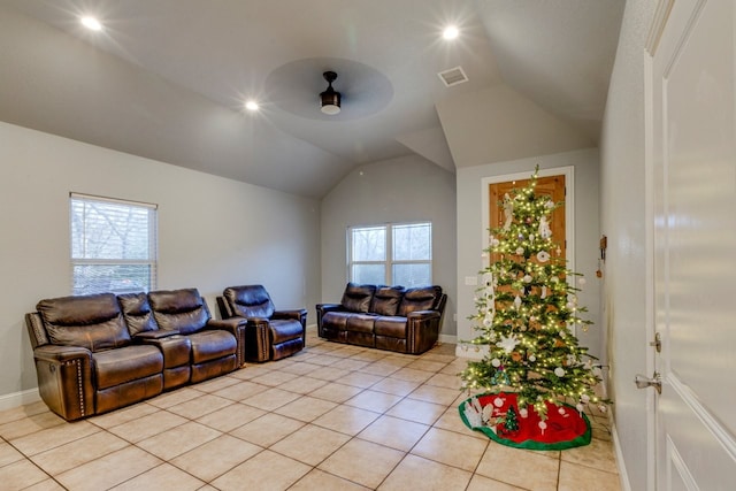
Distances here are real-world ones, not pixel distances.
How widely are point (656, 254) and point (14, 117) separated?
4.88 m

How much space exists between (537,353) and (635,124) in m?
1.78

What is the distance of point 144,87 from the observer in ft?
11.9

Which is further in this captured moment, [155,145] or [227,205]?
[227,205]

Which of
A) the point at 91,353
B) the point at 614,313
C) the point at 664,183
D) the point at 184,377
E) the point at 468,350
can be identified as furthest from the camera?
the point at 468,350

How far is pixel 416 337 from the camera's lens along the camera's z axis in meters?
4.93

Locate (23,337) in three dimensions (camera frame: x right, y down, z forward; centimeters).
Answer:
(-326, 87, 341)

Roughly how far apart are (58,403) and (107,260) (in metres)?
1.69

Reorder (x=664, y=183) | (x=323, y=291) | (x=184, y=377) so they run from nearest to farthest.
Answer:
(x=664, y=183)
(x=184, y=377)
(x=323, y=291)

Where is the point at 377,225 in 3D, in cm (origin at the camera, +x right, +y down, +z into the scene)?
(18, -36, 655)

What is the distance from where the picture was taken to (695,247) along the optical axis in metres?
0.87

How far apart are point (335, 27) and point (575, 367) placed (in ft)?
10.5

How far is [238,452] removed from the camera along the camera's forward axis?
248cm

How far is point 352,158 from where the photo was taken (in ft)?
20.7

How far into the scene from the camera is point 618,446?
2.30 meters

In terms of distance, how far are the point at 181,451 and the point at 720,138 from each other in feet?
10.3

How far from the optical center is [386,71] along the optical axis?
139 inches

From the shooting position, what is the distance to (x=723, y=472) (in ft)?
2.27

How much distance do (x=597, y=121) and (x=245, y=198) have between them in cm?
477

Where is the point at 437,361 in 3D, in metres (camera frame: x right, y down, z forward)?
(0.90, 1.50, 4.65)

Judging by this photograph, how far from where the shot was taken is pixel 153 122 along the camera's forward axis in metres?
4.03

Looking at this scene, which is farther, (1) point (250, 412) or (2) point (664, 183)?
(1) point (250, 412)

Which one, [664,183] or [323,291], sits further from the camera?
[323,291]
